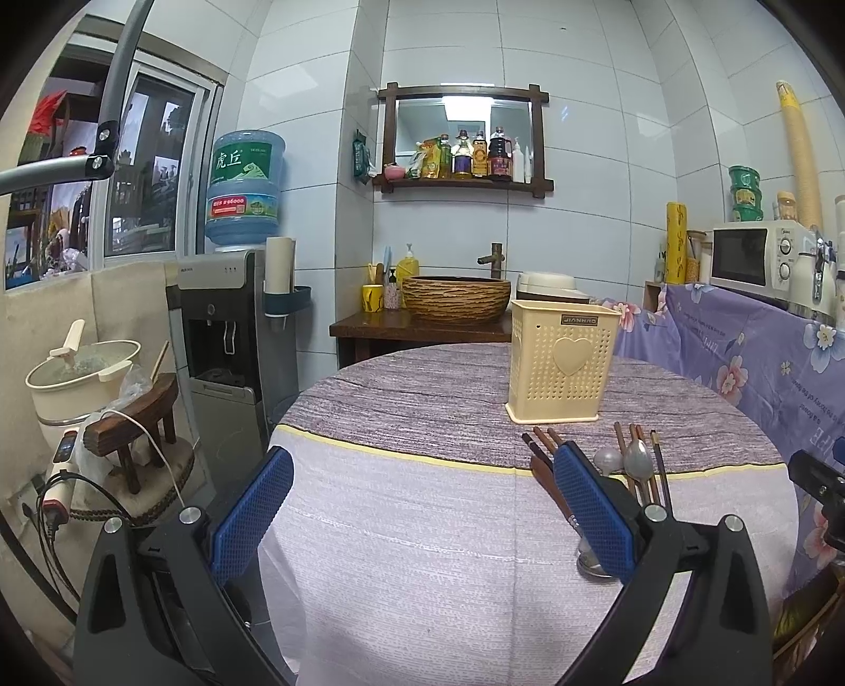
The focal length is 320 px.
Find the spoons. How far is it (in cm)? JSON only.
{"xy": [636, 458], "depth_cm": 27.7}
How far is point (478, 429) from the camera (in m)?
0.399
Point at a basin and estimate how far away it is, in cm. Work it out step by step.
Pixel: (457, 298)
Endpoints: (454, 324), (456, 277)
Apparent size = √((456 - 454)² + (324 - 277)²) = 47 px
Actual size ≈ 15.0 cm
Depth = focal length · actual size / apparent size = 320 · 15.0 / 47 = 102.1 cm
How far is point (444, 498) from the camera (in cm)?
27.5
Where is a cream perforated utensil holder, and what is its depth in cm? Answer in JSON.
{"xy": [561, 363], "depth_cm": 38.5}
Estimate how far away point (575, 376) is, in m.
0.392
